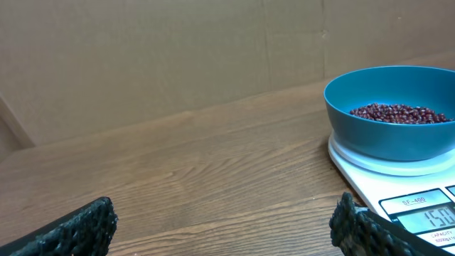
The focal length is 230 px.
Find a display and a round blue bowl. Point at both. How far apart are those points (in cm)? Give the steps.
Display: at (435, 217), depth ≈ 22.7 cm
Round blue bowl: at (416, 86), depth ≈ 33.1 cm
Difference across the image ≈ 16.4 cm
Depth difference = 33.1 − 22.7 = 10.4 cm
Distance = √(difference across the image² + depth difference²) = √(16.4² + 10.4²) = 19.4 cm
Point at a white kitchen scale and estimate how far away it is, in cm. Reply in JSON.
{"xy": [405, 189], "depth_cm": 25.6}
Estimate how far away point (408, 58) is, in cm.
61.9
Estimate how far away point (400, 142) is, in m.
0.241
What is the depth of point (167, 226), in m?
0.306
